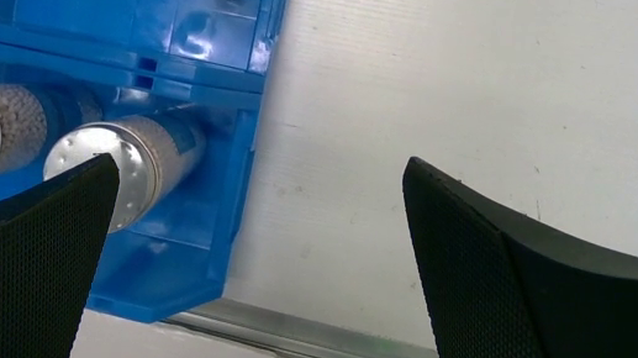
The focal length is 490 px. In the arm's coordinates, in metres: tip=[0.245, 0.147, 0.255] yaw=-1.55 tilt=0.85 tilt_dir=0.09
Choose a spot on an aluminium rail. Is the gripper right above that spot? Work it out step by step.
Aluminium rail: pixel (378, 352)
Where the gripper would land: (294, 120)
Gap right in the image ~ 0.073 m
Gap up in the image ~ -0.196 m
Image right, in the arm's axes = (cos(yaw), sin(yaw)) = (cos(-1.55), sin(-1.55)) = (0.021, -1.000)
Image up, in the arm's axes = (-sin(yaw), cos(yaw)) = (1.000, 0.021)
Move = gap right * image right + gap up * image up = 0.073 * (0.021, -1.000) + (-0.196) * (1.000, 0.021) = (-0.194, -0.077) m
Target = tip + move = (0.245, 0.147) + (-0.194, -0.077) = (0.051, 0.070) m
Length of the move = sqrt((-0.194)**2 + (-0.077)**2) = 0.209 m
Lined up (within 0.02 m)? 0.209 >= 0.02, so no
